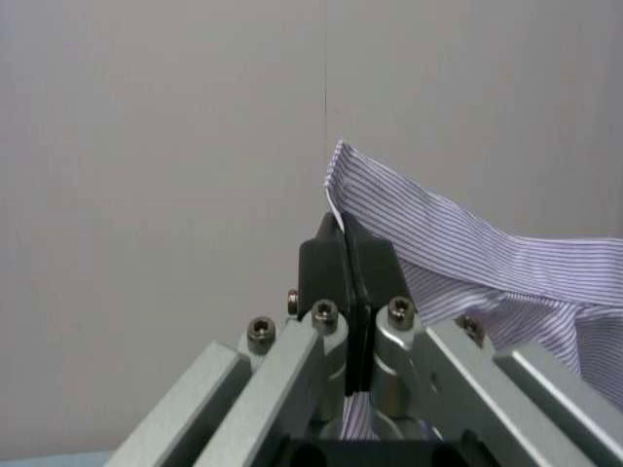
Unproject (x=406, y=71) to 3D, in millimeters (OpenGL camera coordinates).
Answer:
(187, 236, -605)

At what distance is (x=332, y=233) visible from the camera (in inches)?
5.45

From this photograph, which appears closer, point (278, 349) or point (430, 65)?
point (278, 349)

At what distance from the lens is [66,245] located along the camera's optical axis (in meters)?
0.561

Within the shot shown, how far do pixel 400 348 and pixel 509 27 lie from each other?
72.9cm

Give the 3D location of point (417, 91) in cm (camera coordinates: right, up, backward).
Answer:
(21.0, 20.9, -61.2)

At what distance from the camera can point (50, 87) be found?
0.529 meters

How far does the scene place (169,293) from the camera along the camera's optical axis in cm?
59.4

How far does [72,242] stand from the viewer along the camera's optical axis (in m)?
0.561

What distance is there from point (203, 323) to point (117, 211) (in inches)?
8.59

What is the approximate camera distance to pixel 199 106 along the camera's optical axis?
0.557 meters

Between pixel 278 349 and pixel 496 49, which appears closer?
pixel 278 349

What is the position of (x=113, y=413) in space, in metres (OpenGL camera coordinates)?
(-0.383, -0.261, -0.613)

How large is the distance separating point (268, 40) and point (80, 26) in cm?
31.5

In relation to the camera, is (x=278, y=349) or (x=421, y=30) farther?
(x=421, y=30)

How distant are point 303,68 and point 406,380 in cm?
55.0

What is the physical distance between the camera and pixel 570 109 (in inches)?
25.78

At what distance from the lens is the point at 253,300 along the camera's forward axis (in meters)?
0.617

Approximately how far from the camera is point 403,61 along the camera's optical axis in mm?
603

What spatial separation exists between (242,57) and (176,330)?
0.401m

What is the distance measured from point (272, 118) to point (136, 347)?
0.416m
